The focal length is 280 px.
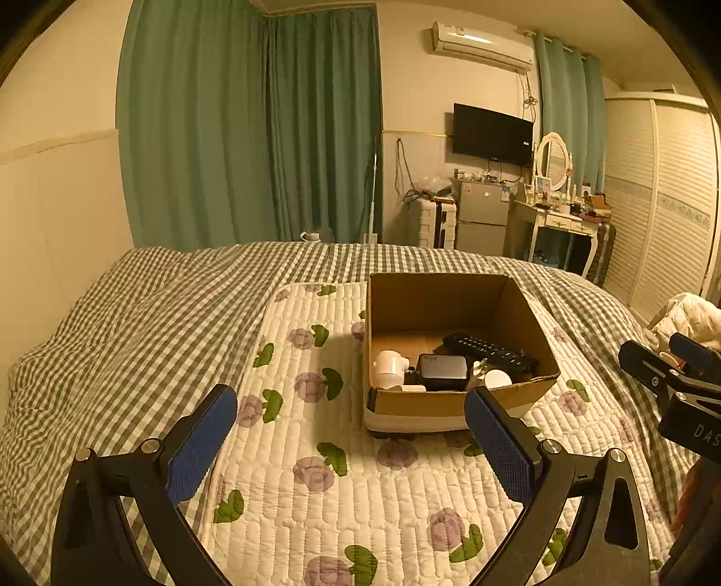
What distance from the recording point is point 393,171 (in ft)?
6.589

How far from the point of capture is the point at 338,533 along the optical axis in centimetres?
19.3

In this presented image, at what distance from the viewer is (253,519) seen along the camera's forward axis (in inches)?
7.77

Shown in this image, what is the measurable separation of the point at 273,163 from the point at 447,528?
7.910ft

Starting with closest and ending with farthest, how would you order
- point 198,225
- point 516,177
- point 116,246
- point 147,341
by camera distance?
point 147,341 → point 116,246 → point 198,225 → point 516,177

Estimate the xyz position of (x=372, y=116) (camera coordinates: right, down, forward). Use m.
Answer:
(0.181, -1.552, 1.856)

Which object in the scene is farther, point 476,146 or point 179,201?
point 476,146

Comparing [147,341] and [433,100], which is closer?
[147,341]

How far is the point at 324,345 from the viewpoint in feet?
1.345

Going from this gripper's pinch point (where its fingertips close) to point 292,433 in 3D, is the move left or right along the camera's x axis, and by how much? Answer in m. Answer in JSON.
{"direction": "left", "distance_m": 0.064}

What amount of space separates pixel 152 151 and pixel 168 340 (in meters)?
1.006

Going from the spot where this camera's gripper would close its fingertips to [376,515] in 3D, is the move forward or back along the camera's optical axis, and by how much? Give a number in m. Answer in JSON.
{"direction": "forward", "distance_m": 0.081}

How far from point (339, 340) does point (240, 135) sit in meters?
1.728

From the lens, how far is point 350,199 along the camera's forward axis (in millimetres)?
2202

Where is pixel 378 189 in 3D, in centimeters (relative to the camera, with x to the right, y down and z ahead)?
(22.9, -96.6, 210.2)

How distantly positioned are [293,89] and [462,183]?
61.67 inches

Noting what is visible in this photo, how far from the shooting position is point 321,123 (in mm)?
1883

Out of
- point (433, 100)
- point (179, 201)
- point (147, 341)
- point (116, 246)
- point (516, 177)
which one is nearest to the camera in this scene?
point (147, 341)

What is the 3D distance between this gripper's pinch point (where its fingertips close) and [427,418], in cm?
17.1

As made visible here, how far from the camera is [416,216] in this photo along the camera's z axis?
187.5cm

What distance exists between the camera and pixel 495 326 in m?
0.406

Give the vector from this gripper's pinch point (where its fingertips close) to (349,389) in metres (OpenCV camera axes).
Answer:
(-0.001, 0.070, 0.218)

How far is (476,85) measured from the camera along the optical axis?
1.528 m

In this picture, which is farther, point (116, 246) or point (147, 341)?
point (116, 246)

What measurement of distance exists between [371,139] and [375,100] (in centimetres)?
35.2

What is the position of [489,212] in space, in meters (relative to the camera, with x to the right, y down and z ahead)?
(1.006, -0.692, 1.735)

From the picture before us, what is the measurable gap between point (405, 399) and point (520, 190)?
2.309m
